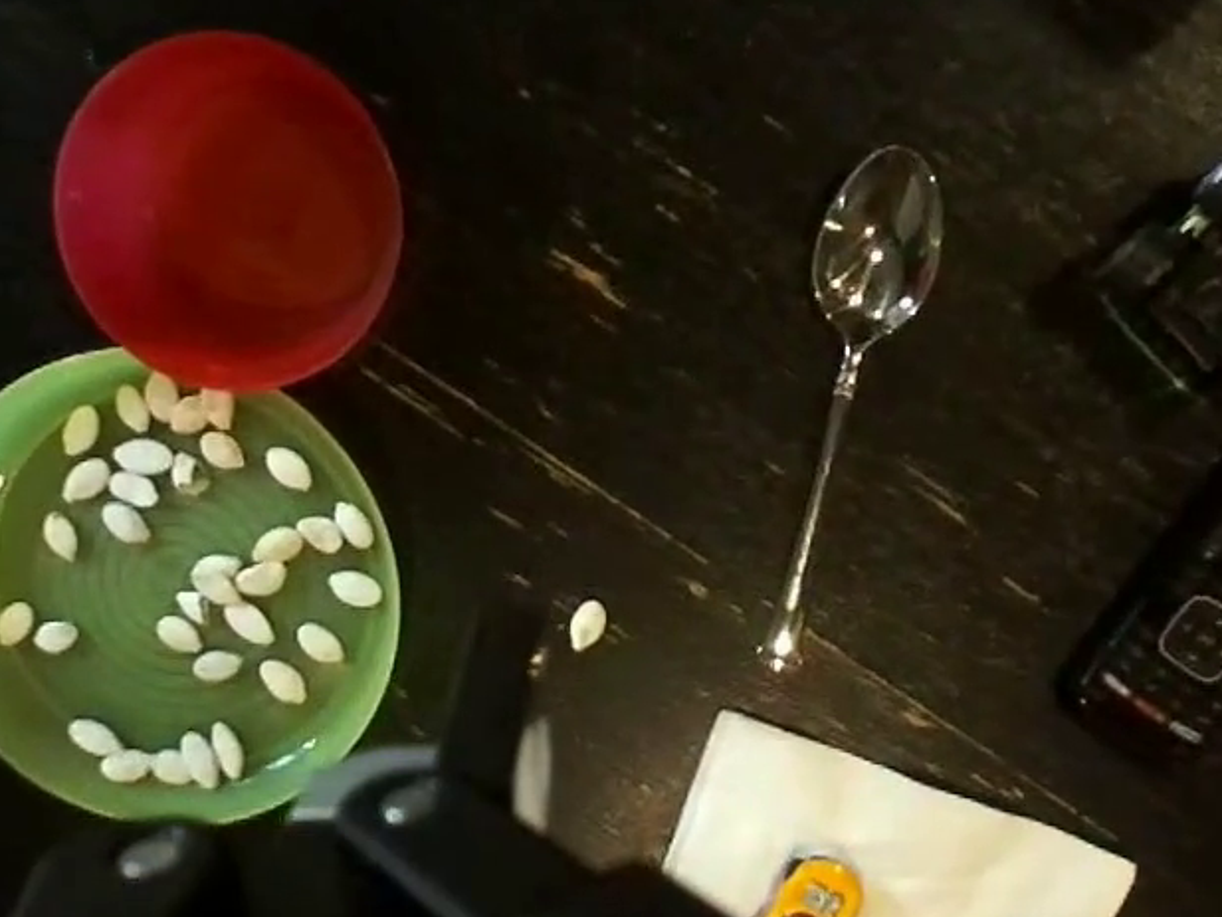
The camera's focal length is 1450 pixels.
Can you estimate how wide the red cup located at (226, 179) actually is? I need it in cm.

12 cm

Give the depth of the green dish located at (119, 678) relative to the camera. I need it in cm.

57 cm

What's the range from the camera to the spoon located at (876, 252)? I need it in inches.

19 in

